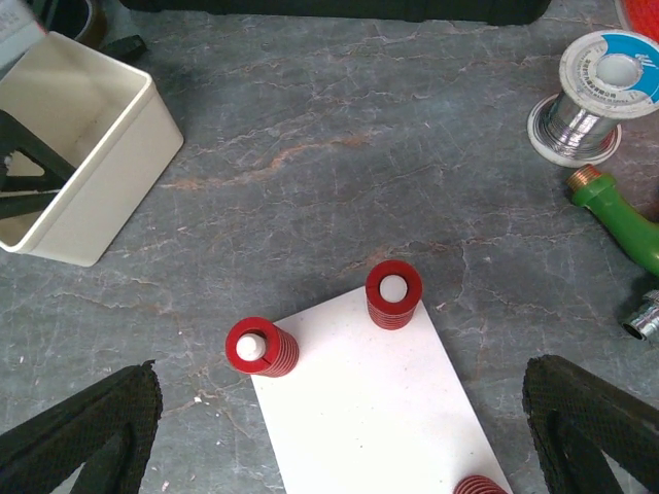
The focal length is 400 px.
As seen in the photo, which lies farther from the camera: point (441, 478) or the white bin @ (108, 201)?
the white bin @ (108, 201)
Depth reading at the white board @ (396, 437)? In inches, please.
9.3 inches
Seen from the camera, which is farther off, point (377, 329) or point (639, 422)?
point (377, 329)
quick q: point (59, 456) farther from cam than point (290, 32)?
no
Depth estimate for point (153, 263), please. In inches, please.
11.9 inches
What's the camera's distance to point (197, 251)? In inches, please.
11.8 inches
